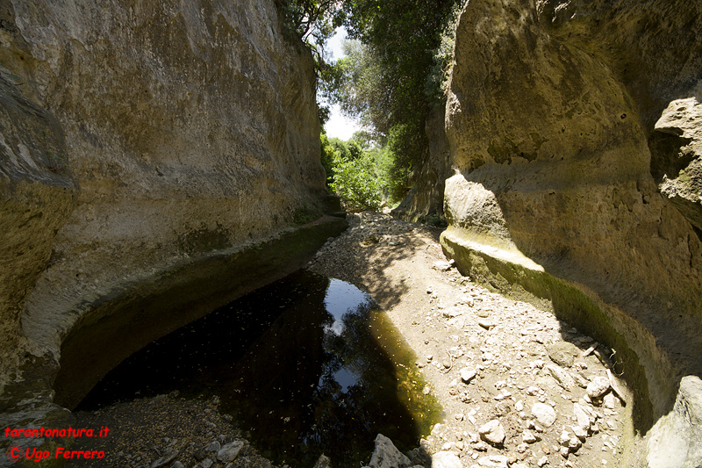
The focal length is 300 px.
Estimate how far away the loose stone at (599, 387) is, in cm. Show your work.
Endpoints: (586, 387), (610, 387)
Physical span ≈ 21.3 cm
Apparent span = 610 - 586 = 24 px
Distance = focal length × physical span / apparent span = 300 × 21.3 / 24 = 266.2 cm
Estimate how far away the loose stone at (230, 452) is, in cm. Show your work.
Endpoints: (219, 460), (241, 440)
Physical span ≈ 26.8 cm
Apparent span = √((241 - 219)² + (460 - 440)²) = 30 px
Distance = focal length × physical span / apparent span = 300 × 26.8 / 30 = 268.0 cm
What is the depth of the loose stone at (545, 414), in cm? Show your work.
Endpoints: (533, 404), (553, 423)
Physical span ≈ 24.5 cm
Apparent span = √((553 - 533)² + (423 - 404)²) = 28 px
Distance = focal length × physical span / apparent span = 300 × 24.5 / 28 = 262.5 cm
